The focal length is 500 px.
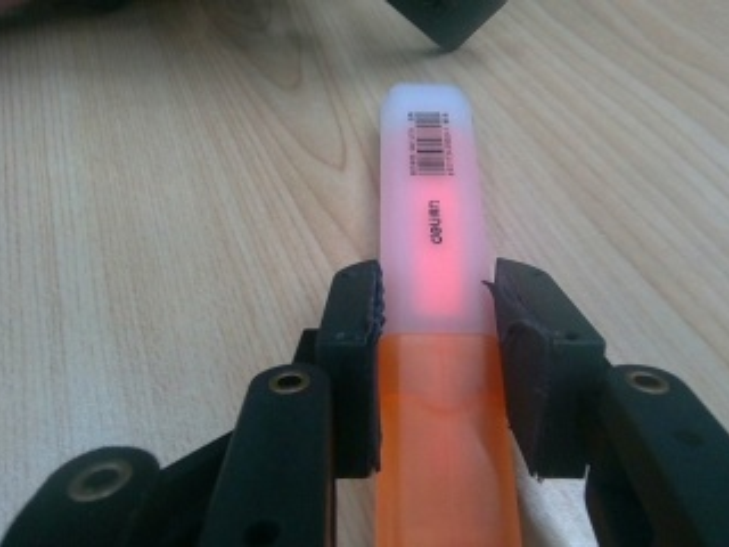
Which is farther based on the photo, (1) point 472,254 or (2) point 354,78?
(2) point 354,78

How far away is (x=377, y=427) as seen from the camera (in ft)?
0.252

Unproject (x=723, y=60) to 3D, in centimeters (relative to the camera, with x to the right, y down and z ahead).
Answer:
(12.3, -7.3, 16.0)

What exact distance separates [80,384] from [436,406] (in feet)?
0.268

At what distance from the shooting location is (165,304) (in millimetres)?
123

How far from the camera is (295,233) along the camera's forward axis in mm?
132

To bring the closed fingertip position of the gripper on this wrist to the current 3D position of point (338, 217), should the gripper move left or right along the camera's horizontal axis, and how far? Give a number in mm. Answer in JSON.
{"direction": "left", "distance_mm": 23}

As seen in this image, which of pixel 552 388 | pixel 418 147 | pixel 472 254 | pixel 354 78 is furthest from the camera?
pixel 354 78

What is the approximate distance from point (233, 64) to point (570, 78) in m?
0.114

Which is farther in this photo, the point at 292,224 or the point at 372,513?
the point at 292,224

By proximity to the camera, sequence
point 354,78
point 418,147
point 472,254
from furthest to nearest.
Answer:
point 354,78, point 418,147, point 472,254

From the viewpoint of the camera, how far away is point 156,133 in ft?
0.512

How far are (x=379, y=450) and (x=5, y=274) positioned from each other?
0.362ft

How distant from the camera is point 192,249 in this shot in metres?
0.131

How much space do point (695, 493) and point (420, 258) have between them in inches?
2.35

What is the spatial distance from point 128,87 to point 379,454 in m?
0.152

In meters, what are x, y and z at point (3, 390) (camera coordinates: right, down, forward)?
(-0.079, 0.026, 0.114)

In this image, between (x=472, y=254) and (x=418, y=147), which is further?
(x=418, y=147)

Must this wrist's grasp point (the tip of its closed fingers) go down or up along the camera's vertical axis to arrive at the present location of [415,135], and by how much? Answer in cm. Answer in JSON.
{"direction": "up", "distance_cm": 4.3}

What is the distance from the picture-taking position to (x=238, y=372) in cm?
11.2

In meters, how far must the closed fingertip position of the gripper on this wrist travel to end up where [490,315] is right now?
0.022

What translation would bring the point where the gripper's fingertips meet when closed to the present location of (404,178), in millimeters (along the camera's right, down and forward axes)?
(-6, -29, 5)

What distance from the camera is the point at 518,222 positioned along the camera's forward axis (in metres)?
0.130

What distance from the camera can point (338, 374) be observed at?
0.073 meters

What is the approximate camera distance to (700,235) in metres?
0.123

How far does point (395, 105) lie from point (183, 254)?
7.0 centimetres

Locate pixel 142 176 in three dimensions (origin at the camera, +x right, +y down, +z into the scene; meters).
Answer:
(-0.064, -0.028, 0.146)
